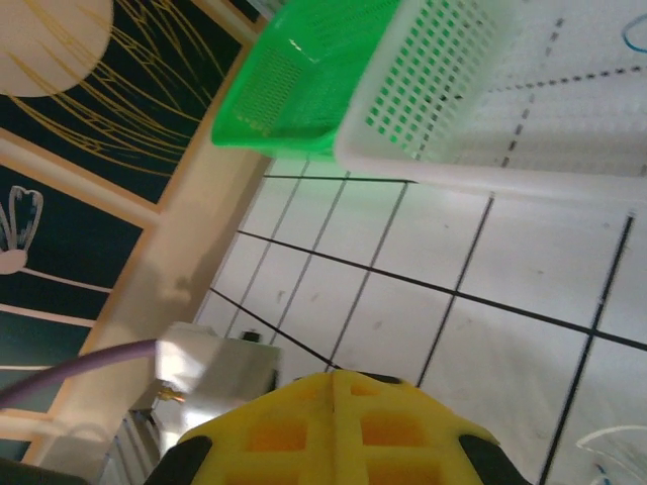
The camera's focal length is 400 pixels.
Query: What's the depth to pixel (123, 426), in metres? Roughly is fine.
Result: 0.64
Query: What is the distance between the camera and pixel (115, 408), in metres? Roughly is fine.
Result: 0.64
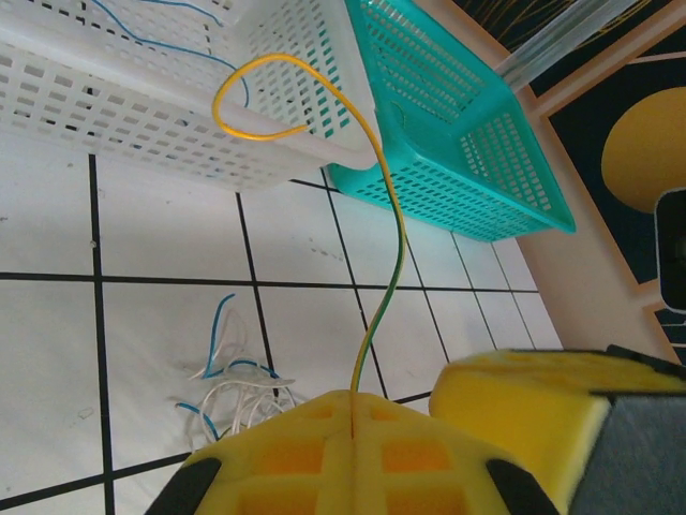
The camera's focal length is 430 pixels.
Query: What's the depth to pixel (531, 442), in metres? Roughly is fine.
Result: 0.10
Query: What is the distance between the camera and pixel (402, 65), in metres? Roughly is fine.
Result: 0.53
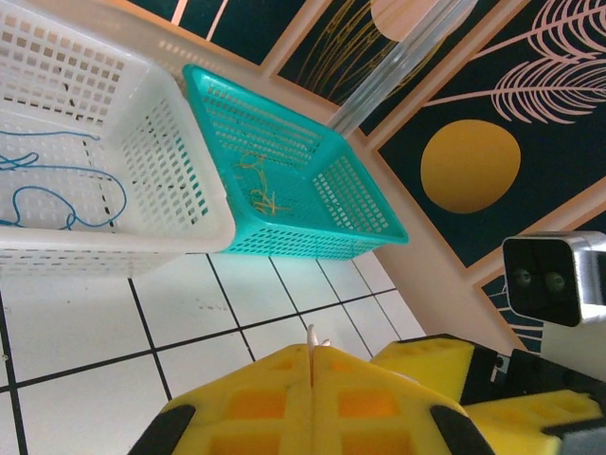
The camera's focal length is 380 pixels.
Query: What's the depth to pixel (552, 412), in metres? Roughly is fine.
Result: 0.13
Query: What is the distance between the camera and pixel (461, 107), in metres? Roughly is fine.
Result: 0.71
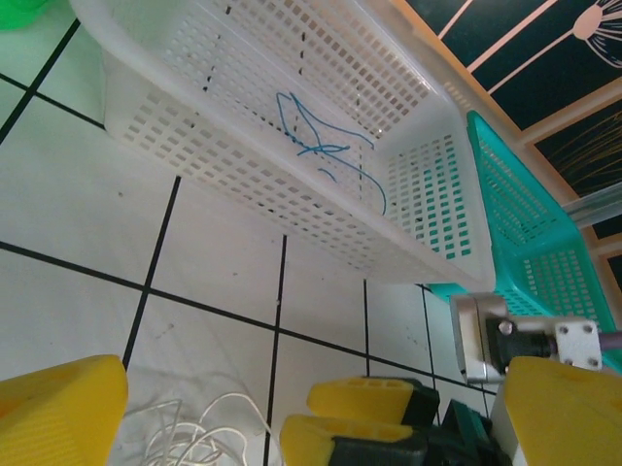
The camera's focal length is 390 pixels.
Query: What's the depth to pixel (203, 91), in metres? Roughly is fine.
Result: 0.18
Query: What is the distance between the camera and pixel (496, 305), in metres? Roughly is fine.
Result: 0.17
